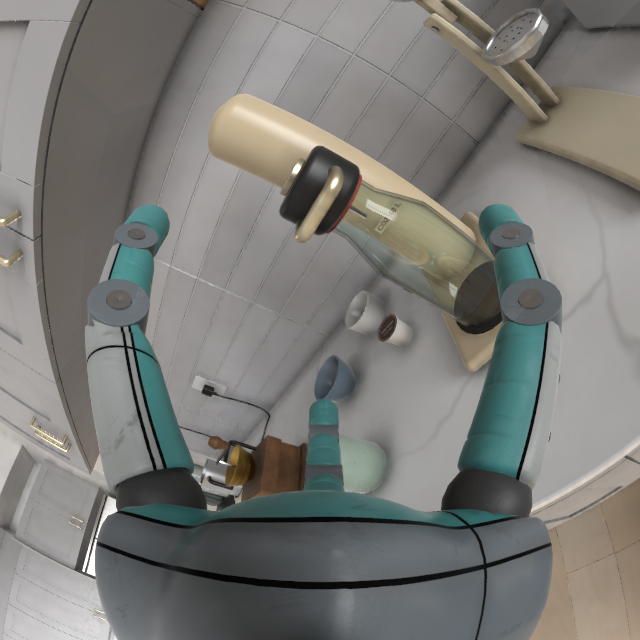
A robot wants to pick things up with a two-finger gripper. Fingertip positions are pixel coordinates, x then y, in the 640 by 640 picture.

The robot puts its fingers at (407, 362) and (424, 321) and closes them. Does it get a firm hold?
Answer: No

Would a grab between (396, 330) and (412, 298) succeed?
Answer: No

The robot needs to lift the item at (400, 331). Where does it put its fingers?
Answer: [[391, 353], [410, 315]]

